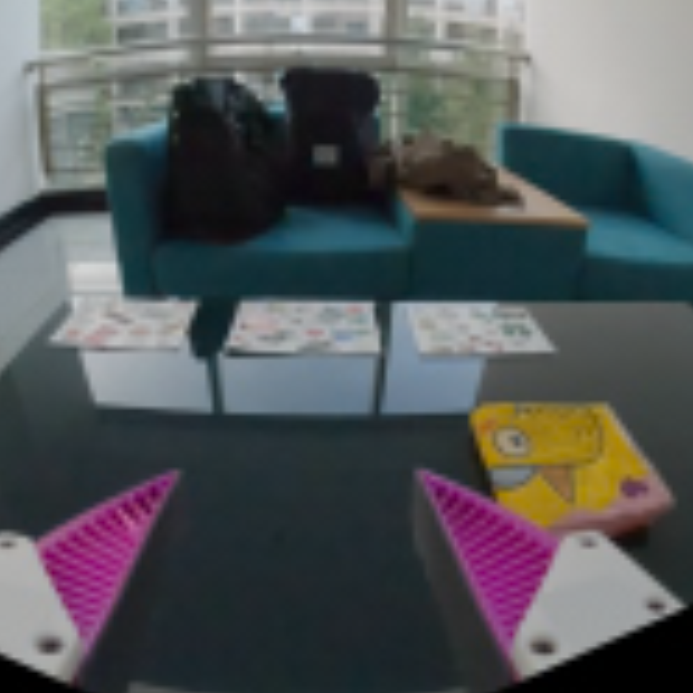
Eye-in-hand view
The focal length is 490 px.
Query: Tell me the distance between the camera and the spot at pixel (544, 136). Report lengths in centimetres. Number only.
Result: 159.3
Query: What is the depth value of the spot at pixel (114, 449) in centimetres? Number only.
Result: 46.3
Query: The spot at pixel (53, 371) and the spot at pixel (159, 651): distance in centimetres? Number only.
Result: 42.5
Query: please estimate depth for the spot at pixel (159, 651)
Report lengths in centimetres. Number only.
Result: 28.7
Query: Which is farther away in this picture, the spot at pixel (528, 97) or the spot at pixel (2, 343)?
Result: spot at pixel (528, 97)
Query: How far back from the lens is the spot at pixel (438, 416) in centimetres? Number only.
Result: 54.9
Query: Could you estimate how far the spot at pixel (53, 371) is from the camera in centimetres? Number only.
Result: 56.7
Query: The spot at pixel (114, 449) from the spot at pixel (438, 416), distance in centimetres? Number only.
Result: 35.5
